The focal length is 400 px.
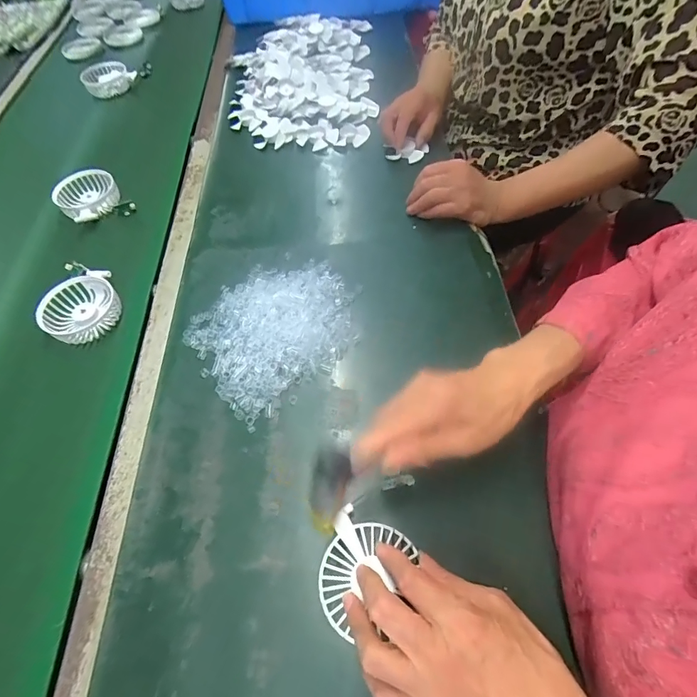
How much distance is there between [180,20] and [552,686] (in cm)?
132.6

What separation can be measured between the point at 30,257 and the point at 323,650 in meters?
0.637

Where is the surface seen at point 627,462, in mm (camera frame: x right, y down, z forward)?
(179, 73, 257)

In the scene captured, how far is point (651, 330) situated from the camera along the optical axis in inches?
10.73

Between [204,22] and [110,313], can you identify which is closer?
[110,313]

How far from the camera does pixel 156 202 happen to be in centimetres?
63.0

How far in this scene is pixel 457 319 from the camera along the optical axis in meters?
0.484

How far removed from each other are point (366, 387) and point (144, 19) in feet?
3.637

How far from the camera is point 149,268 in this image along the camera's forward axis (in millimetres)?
560

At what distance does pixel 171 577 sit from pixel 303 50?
3.079 ft

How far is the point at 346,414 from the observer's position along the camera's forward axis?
0.419 m

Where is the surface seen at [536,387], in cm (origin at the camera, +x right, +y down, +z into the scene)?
(14.2, 2.9, 30.3)

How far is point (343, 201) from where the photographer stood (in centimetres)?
59.3

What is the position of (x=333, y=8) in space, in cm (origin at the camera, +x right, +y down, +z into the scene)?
(-3.5, -81.3, 95.7)

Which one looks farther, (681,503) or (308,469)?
(308,469)

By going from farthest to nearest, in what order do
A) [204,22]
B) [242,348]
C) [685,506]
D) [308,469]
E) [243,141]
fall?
[204,22] > [243,141] > [242,348] > [308,469] > [685,506]

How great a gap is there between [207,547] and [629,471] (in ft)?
1.099

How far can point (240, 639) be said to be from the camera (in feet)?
1.048

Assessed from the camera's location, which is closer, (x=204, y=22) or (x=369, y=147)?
(x=369, y=147)

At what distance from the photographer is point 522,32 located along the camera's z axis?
0.558 metres

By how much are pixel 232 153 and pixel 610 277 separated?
0.589m

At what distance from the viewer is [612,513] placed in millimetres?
255

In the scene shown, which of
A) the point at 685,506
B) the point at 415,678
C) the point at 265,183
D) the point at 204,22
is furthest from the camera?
the point at 204,22
